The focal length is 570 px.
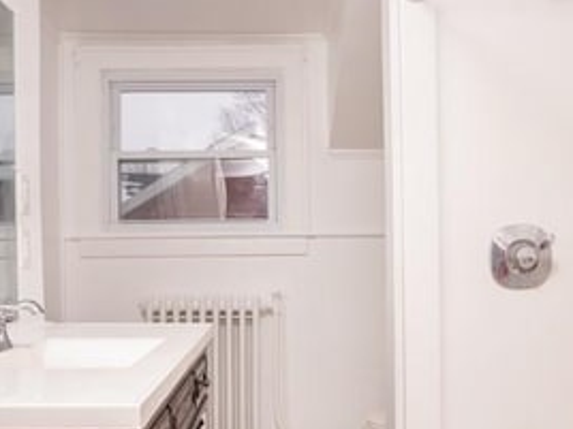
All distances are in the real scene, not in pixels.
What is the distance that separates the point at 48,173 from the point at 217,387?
118cm

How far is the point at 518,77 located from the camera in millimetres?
1593

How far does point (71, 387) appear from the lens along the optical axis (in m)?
1.01

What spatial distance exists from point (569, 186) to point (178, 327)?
1197 mm

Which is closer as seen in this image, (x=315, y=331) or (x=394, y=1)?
(x=394, y=1)

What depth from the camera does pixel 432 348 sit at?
1.51 meters

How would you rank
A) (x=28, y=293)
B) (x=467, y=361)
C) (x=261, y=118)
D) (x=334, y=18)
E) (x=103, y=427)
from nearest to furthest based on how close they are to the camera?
(x=103, y=427), (x=467, y=361), (x=28, y=293), (x=334, y=18), (x=261, y=118)

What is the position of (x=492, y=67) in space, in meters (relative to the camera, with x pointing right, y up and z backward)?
(0.57, 0.39, -1.59)

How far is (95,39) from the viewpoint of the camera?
9.23ft

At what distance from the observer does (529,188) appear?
61.8 inches

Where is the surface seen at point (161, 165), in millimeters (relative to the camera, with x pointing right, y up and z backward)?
(-610, 225, -2860)

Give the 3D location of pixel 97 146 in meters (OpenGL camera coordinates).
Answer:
(-0.91, 0.31, -2.82)

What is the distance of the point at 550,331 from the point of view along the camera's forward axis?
1.54m

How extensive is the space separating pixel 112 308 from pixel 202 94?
113 cm

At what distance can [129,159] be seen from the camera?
286 centimetres

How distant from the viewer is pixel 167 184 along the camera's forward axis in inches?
112

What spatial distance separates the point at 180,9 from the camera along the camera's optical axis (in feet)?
8.28

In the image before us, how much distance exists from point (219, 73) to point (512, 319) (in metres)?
1.88

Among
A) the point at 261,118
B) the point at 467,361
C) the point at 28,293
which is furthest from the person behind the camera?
the point at 261,118

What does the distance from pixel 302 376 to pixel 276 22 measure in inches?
65.2

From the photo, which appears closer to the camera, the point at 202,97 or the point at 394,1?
the point at 394,1

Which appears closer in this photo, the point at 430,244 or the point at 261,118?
the point at 430,244

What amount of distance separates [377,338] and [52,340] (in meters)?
1.58
